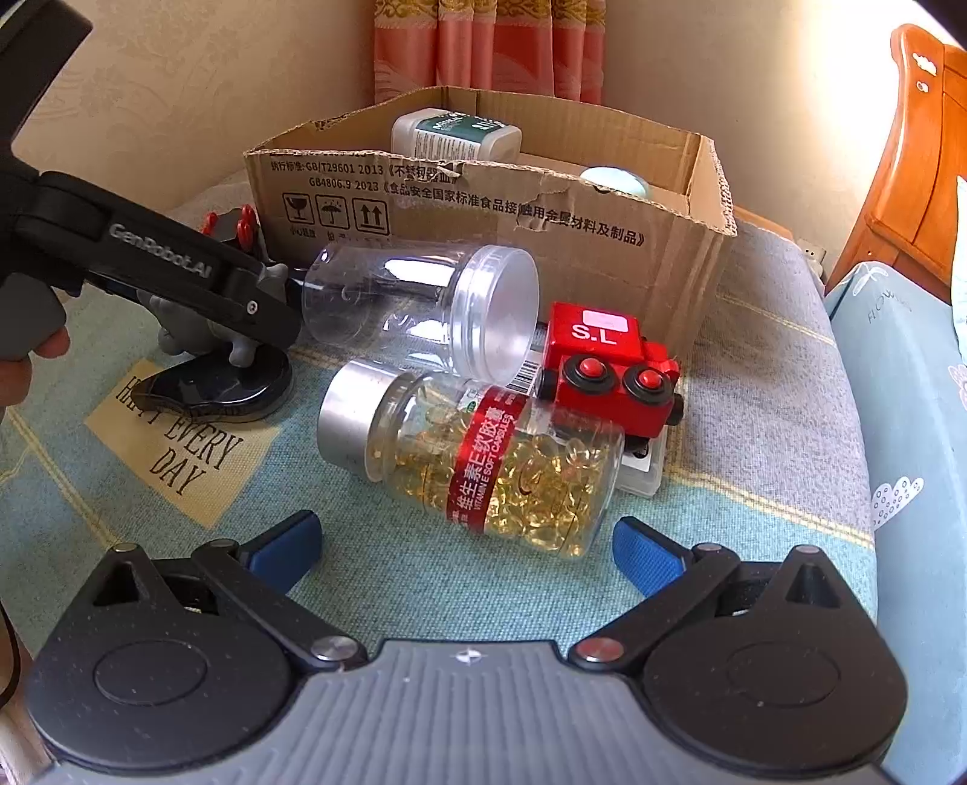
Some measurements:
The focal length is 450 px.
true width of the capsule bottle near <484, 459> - 4.5cm
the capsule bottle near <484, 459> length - 9.0cm
